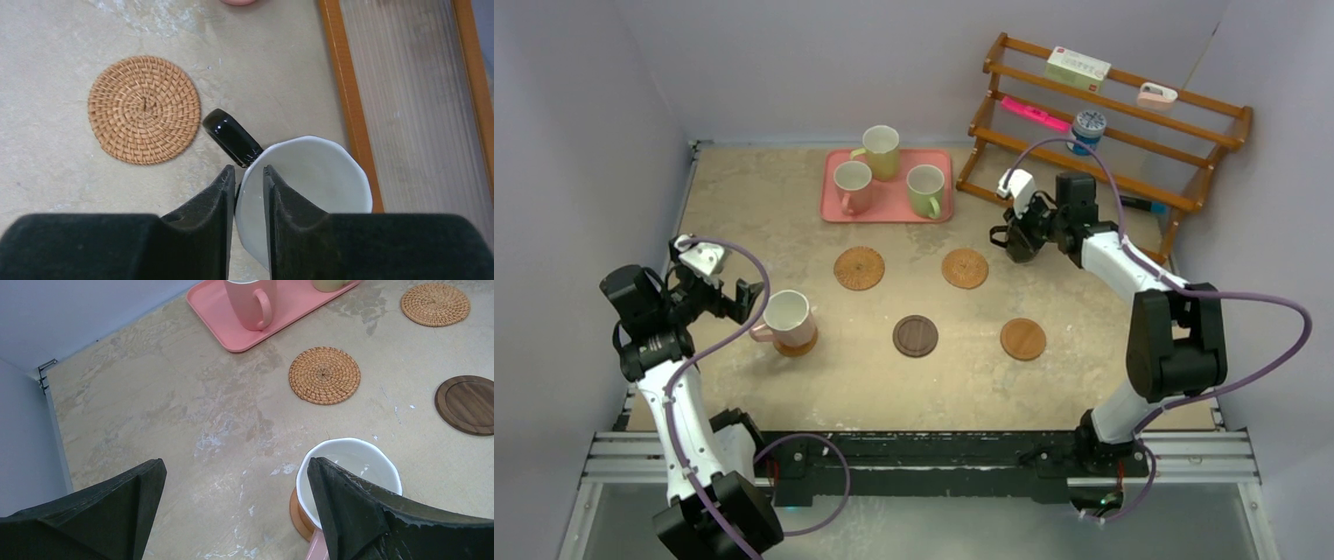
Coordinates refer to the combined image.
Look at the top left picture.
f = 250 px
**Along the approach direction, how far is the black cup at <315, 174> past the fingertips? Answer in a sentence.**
The black cup at <315, 174> lies ahead of the gripper tips, along the gripper axis, by 1.4 cm.

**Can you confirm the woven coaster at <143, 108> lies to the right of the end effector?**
no

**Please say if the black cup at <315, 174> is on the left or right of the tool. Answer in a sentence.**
With the gripper as reference, the black cup at <315, 174> sits to the right.

